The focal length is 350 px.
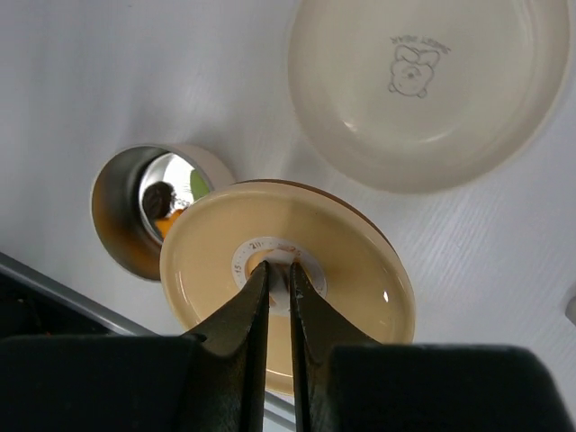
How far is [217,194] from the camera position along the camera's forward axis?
5.55 inches

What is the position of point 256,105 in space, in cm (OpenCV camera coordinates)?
(-2.7, -9.9, 30.8)

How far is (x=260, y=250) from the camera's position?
148 millimetres

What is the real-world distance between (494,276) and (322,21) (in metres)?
0.256

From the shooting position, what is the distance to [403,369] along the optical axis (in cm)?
3.3

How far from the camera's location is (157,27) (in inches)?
12.17

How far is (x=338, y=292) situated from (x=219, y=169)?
0.184 m

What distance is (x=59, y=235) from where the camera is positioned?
0.383m

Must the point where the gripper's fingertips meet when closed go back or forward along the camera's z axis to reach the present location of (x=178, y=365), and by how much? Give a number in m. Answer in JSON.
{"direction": "back", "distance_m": 0.116}

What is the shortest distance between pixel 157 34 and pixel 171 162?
11.3 centimetres

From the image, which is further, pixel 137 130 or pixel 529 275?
pixel 137 130

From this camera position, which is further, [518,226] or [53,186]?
[53,186]

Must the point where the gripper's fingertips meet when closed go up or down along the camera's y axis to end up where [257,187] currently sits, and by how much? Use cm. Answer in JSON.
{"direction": "up", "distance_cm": 3.2}

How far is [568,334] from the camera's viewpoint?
11.80 inches

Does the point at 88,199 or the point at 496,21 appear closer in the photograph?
the point at 496,21

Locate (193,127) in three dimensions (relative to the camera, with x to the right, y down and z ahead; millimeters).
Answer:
(-87, -85, 324)

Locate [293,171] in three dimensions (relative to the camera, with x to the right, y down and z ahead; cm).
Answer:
(0.5, -4.2, 31.5)

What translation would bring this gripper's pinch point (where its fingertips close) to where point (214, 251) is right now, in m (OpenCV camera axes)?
(-0.028, -0.006, 0.004)

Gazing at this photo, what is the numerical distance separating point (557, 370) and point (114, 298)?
43.9cm

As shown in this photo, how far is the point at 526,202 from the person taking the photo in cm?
28.3

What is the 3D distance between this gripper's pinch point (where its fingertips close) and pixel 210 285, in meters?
0.036

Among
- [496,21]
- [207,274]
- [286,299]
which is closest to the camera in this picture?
[286,299]

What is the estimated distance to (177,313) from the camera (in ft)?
0.554

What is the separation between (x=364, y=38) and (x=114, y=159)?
8.73 inches

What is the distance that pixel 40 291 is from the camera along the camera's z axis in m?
0.398

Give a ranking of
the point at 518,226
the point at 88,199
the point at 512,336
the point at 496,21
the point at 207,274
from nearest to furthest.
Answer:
1. the point at 207,274
2. the point at 496,21
3. the point at 518,226
4. the point at 512,336
5. the point at 88,199

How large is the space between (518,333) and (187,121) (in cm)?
35.3
